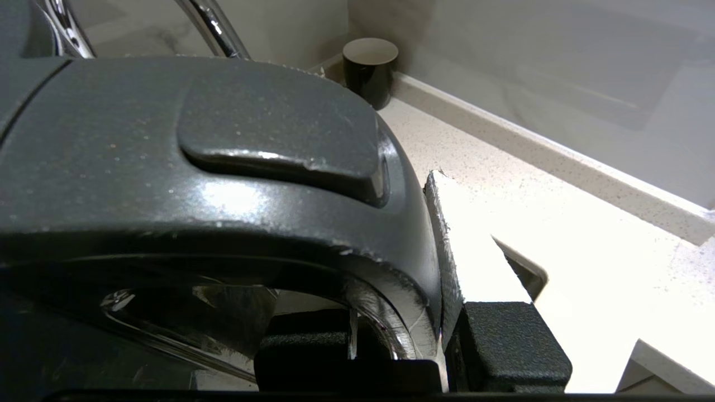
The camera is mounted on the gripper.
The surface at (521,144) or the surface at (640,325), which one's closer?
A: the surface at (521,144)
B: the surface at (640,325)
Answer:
B: the surface at (640,325)
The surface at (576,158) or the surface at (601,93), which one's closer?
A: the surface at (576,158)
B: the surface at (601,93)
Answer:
B: the surface at (601,93)
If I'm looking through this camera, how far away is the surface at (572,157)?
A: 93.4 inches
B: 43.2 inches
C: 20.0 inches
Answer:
C: 20.0 inches
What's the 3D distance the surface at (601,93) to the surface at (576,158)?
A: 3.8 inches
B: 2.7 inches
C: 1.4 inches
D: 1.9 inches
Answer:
A: 3.8 inches
